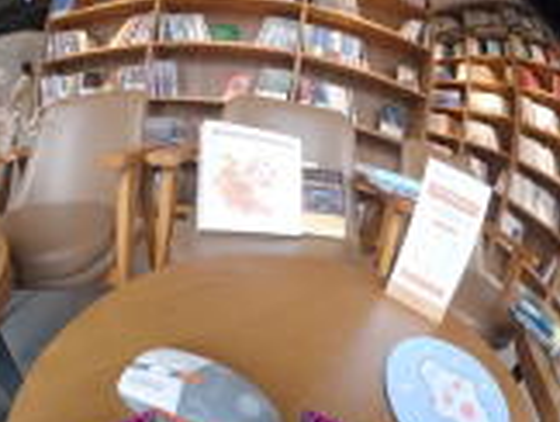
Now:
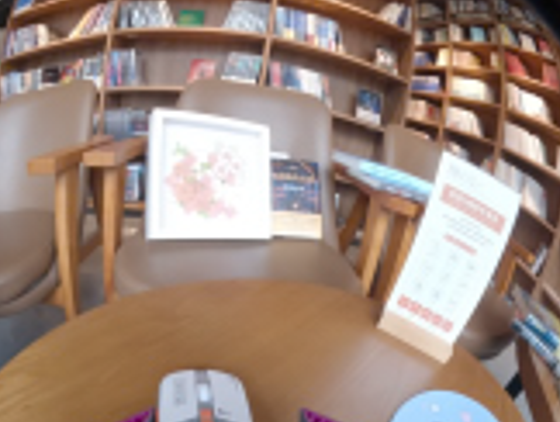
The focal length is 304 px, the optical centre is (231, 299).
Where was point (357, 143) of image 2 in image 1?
[381, 156]
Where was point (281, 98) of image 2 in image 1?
[311, 114]
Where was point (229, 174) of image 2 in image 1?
[267, 179]
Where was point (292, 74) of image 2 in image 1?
[320, 90]
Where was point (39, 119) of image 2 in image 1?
[93, 121]
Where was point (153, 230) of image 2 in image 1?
[203, 221]
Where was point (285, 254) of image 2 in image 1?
[313, 247]
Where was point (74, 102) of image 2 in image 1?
[126, 108]
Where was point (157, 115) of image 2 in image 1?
[207, 126]
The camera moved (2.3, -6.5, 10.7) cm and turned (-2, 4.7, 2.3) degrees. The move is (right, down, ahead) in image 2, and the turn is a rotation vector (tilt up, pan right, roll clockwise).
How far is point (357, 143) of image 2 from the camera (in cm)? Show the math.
In image 1: (381, 156)
Lens distortion: too large to triangulate
Depth by eye ≈ 170.1 cm
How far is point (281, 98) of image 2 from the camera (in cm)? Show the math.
In image 1: (311, 114)
Lens distortion: too large to triangulate
Depth by eye ≈ 72.5 cm
